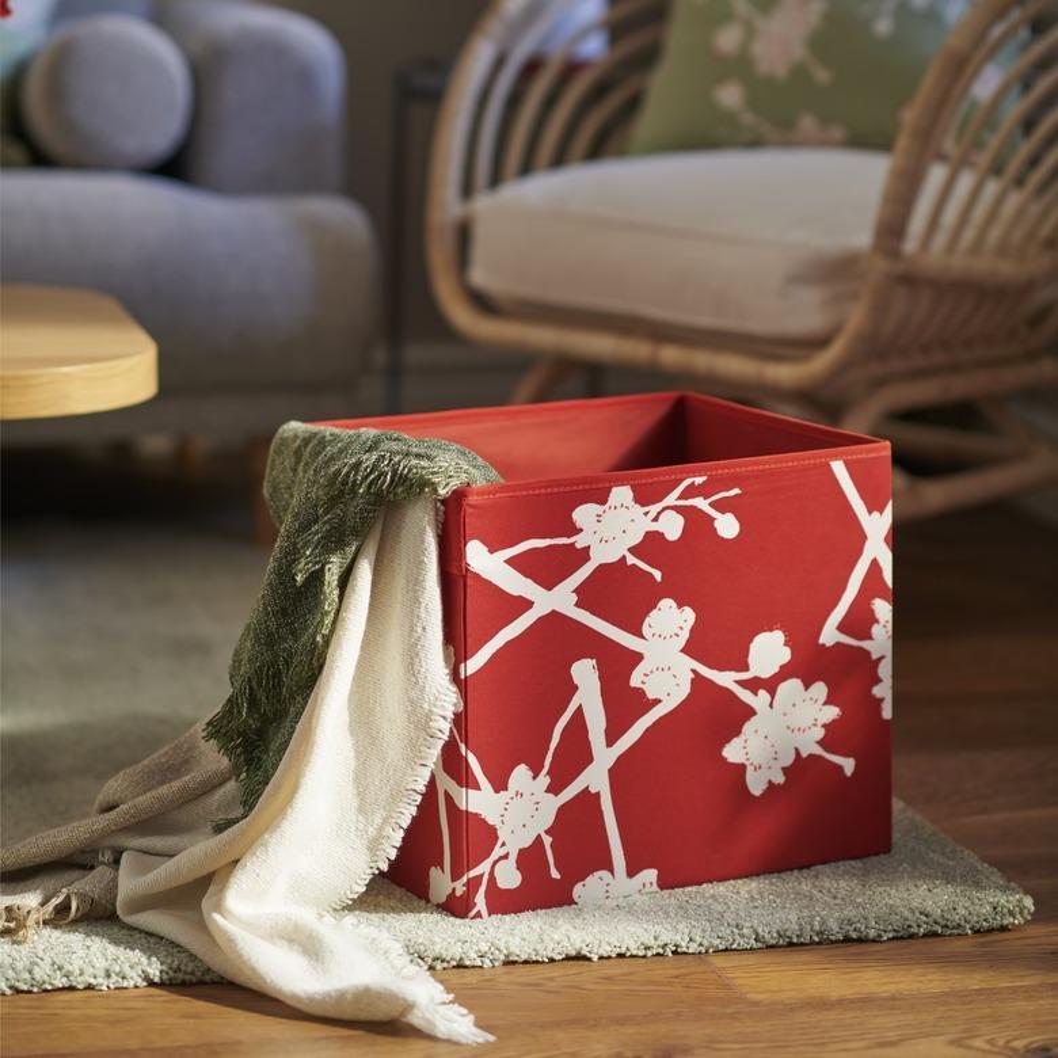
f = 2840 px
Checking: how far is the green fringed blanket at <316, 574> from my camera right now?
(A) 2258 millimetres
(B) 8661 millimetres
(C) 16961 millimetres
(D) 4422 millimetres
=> A
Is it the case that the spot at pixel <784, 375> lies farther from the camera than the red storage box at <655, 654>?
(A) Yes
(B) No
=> A
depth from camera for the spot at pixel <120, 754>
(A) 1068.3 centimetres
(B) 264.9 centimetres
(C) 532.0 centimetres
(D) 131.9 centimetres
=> B
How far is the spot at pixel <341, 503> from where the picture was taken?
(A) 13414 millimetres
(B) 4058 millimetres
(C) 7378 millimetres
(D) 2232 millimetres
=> D
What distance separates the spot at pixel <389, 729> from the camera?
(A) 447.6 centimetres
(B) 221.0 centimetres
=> B
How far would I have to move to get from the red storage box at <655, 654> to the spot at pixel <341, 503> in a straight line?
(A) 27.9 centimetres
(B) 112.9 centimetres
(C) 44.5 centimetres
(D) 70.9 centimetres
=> A
